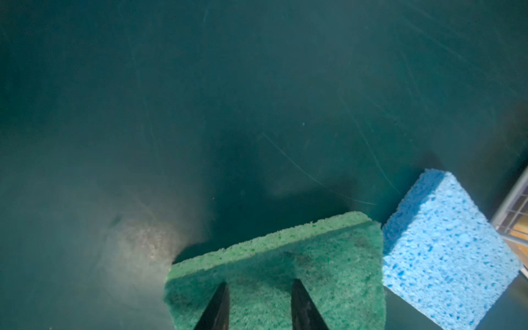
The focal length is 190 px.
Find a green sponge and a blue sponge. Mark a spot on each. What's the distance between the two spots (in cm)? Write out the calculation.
Green sponge: at (327, 252), depth ≈ 9.8 cm
Blue sponge: at (451, 266), depth ≈ 12.6 cm
Gap in the image plane ≈ 9.7 cm
Depth gap = 12.6 - 9.8 = 2.8 cm
Distance = sqrt(gap in the image plane^2 + depth gap^2) = sqrt(9.7^2 + 2.8^2) = 10.1 cm
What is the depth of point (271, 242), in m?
0.104
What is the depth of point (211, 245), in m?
0.107
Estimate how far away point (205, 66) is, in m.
0.091
